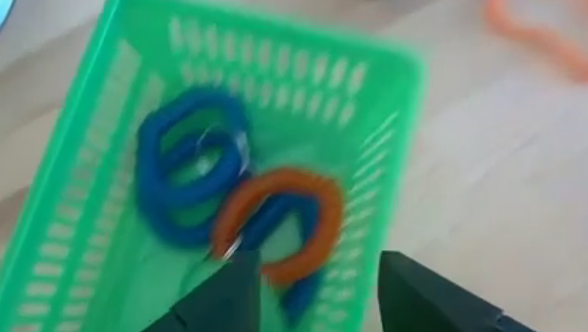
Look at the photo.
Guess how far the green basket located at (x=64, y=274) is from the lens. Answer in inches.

About 6.7 inches.

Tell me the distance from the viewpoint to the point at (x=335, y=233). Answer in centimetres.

About 18.6 centimetres.

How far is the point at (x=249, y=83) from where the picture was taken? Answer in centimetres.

About 20.0 centimetres.

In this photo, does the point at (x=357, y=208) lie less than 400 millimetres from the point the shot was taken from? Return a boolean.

True

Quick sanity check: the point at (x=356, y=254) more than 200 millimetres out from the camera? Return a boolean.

False

